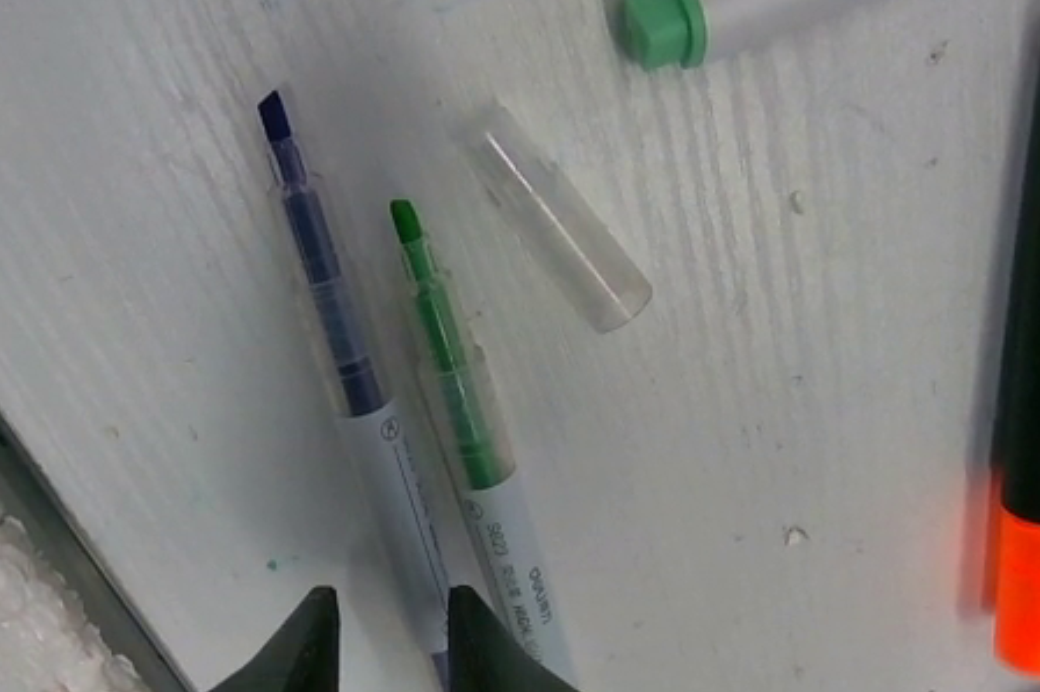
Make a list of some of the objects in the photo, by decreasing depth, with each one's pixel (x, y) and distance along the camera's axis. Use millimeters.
green marker pen: [458, 386], 137 mm
clear plastic cap: [549, 214], 123 mm

